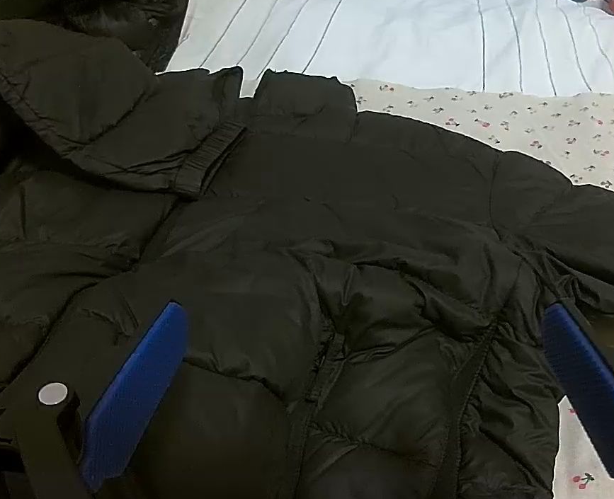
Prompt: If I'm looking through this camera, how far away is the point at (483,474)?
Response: The point at (483,474) sits 181 mm from the camera.

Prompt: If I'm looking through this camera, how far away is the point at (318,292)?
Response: The point at (318,292) sits 219 mm from the camera.

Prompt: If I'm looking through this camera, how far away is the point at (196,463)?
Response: The point at (196,463) sits 145 mm from the camera.

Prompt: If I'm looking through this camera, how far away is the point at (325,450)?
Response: The point at (325,450) sits 191 mm from the camera.

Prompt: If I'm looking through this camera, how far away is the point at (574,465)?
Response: The point at (574,465) sits 197 mm from the camera.

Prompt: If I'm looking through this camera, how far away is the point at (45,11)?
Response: The point at (45,11) sits 473 mm from the camera.

